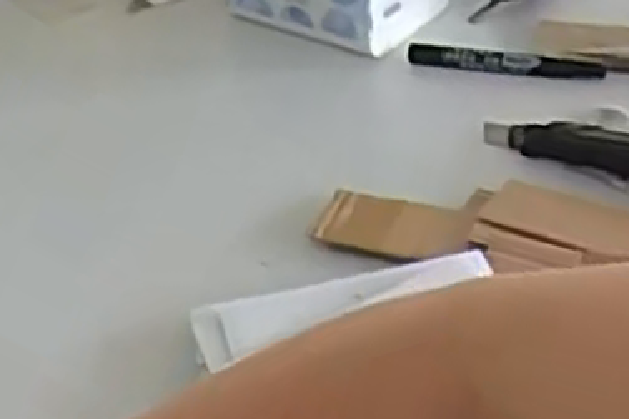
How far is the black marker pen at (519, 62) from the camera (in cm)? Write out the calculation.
Opposite edges: (407, 53), (607, 73)
Real size parallel to the image plane ≈ 13.5 cm
Size in pixels = √((607 − 407)² + (73 − 53)²) = 201 px
Focal length ≈ 1170 px
Depth = focal length × real size / size in pixels = 1170 × 13.5 / 201 = 78.6 cm
